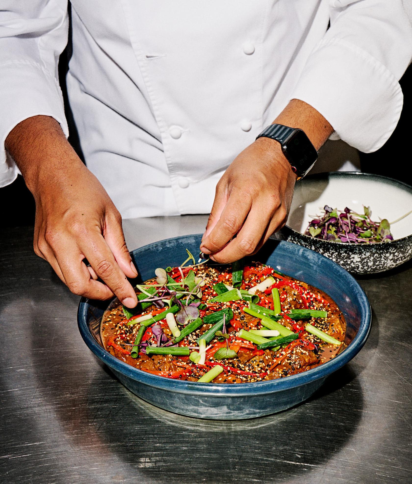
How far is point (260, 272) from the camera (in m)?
0.84
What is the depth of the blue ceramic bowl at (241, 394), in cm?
69.3
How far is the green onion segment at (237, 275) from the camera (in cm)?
82.2
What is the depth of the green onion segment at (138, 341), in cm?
75.4
